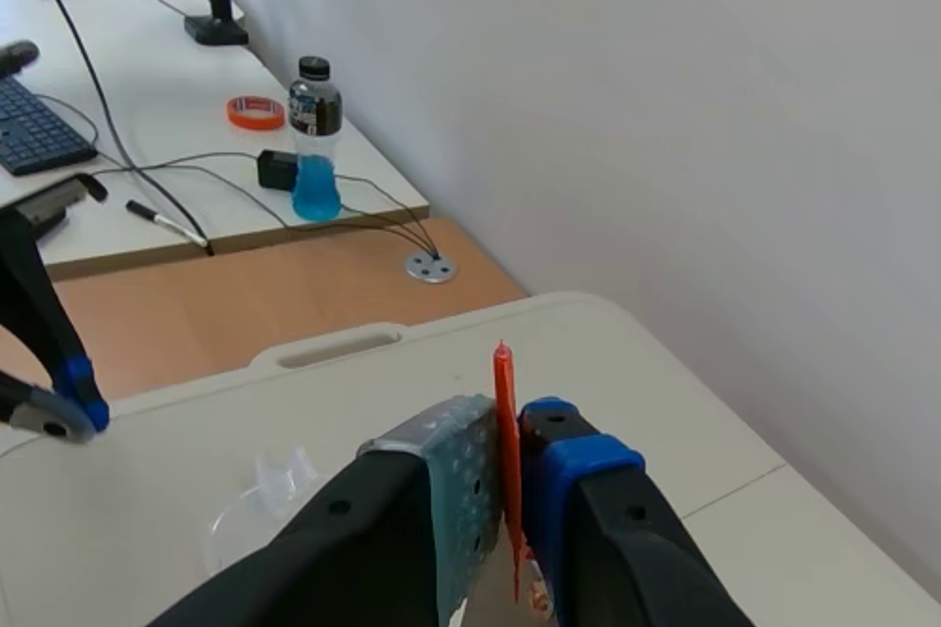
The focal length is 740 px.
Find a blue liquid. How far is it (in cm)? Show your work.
Position in the image: (317, 198)
Edges: (316, 157), (316, 221)
Apparent span = 221 − 157 = 64 px
Physical span ≈ 9.0 cm
Depth = focal length × physical span ÷ apparent span = 740 × 9.0 ÷ 64 = 104.1 cm
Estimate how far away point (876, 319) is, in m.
0.67
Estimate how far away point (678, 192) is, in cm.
80.2
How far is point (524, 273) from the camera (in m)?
1.07
